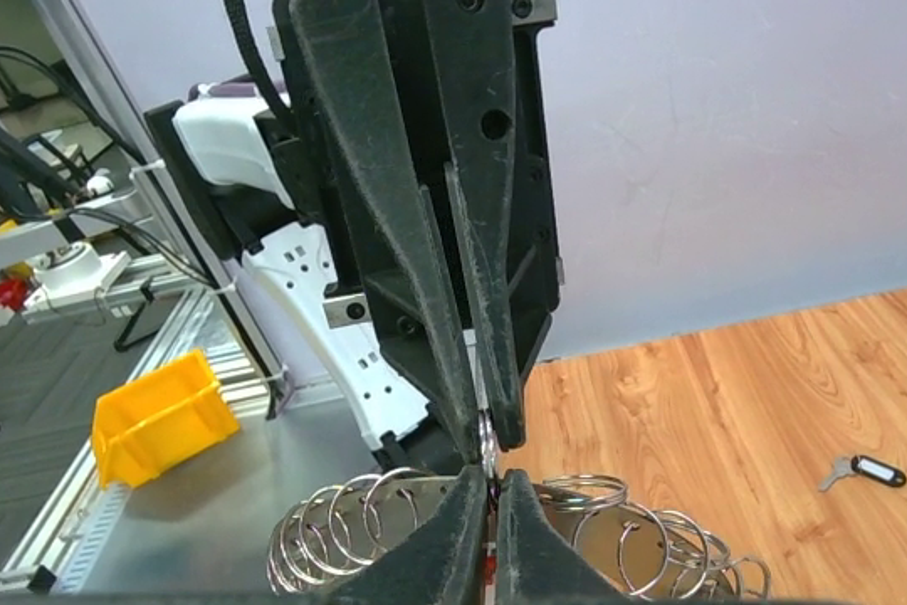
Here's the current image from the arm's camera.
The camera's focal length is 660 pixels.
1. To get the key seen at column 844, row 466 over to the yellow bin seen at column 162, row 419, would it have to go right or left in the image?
left
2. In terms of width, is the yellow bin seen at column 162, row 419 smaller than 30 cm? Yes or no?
yes
